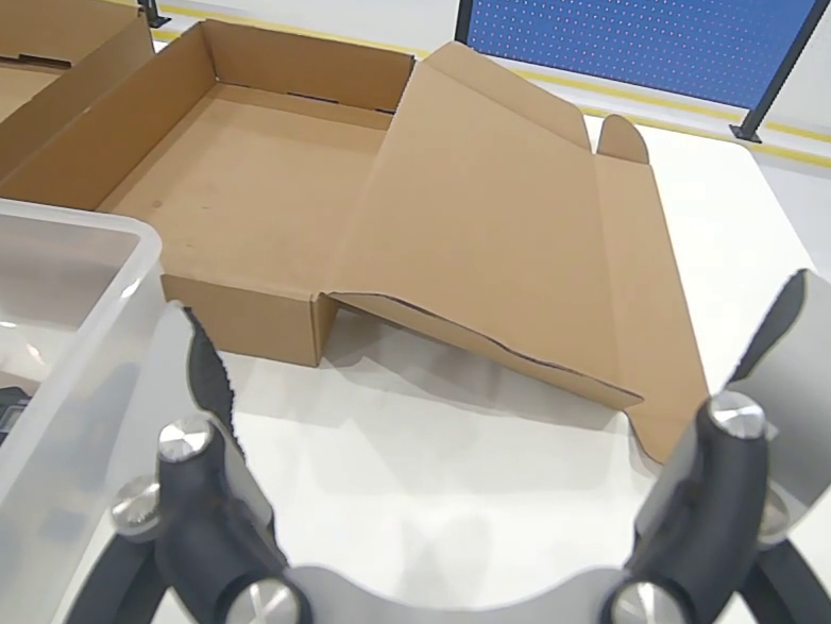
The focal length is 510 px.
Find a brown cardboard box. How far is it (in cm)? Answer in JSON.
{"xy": [470, 217], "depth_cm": 35.7}
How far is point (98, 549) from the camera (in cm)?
22.9
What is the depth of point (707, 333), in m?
0.391
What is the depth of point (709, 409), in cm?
8.1
